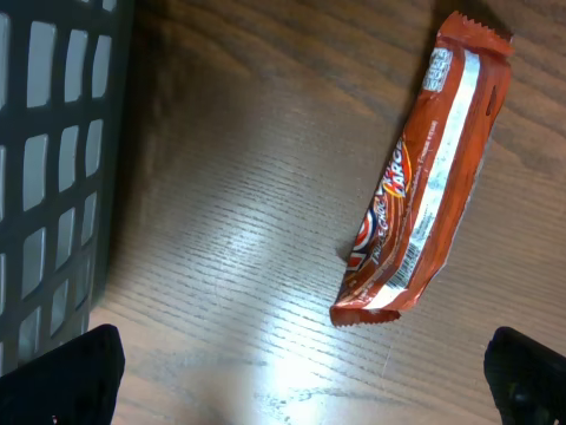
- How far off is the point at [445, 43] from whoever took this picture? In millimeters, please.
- I'd say 174 mm.
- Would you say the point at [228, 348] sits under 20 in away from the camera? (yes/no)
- yes
